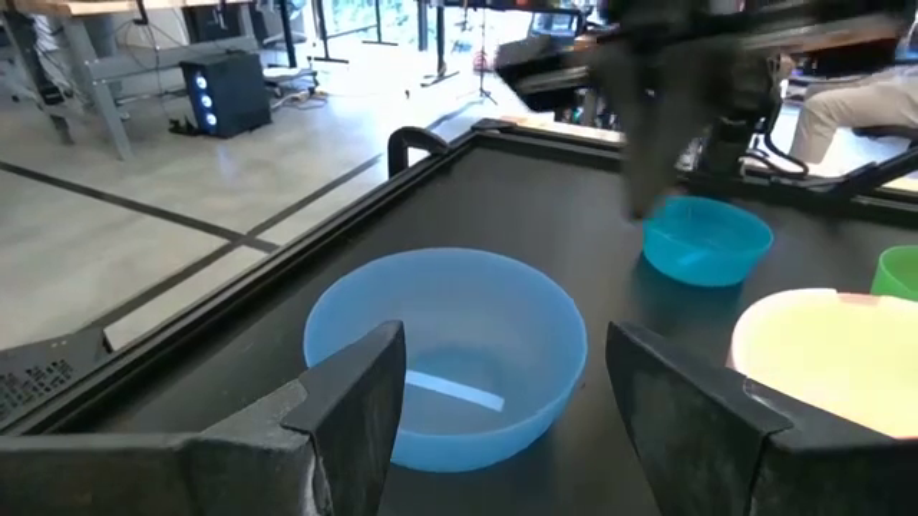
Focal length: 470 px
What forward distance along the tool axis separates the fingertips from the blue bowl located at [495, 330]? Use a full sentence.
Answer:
Depth-wise, along the approach, the blue bowl located at [495, 330] lies in front of the fingers by 21.8 cm.
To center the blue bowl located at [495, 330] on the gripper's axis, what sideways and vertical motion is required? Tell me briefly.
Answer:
You'd move 1.3 cm to the right and 11.4 cm down.
